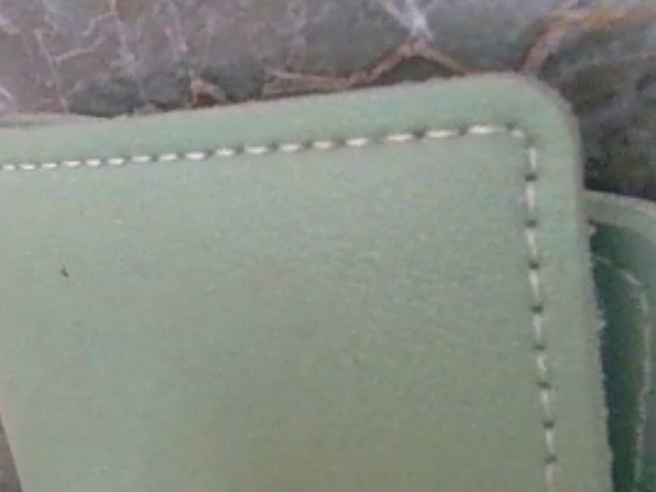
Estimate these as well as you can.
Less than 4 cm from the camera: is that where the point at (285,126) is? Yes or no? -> No
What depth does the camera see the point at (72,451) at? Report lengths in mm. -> 102
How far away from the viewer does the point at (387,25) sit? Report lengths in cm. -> 8.0
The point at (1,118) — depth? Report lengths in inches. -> 4.4
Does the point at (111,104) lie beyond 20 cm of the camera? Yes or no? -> No
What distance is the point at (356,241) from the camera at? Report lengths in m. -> 0.072
